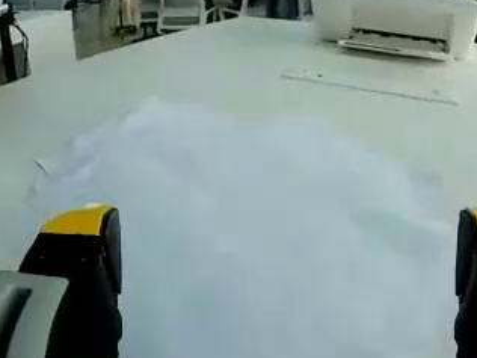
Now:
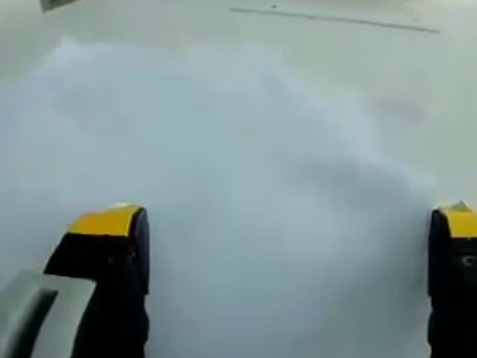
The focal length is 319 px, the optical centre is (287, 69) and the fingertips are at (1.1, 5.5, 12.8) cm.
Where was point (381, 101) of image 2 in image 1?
[416, 171]
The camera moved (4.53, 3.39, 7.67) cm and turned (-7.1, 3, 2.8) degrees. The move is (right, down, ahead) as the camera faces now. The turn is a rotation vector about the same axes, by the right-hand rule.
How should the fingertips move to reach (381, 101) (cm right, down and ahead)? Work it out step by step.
Same point in image 1: (416, 171)
Lens distortion: too large to triangulate
Depth by eye ~ 20.7 cm
Right of the camera ~ 6.3 cm
Down from the camera ~ 2.2 cm
Offset = (right, down, depth) - fingertips = (6.3, 2.2, 20.7) - (1.1, 5.5, 12.8) = (5.2, -3.3, 7.9) cm
Between the fingers? no
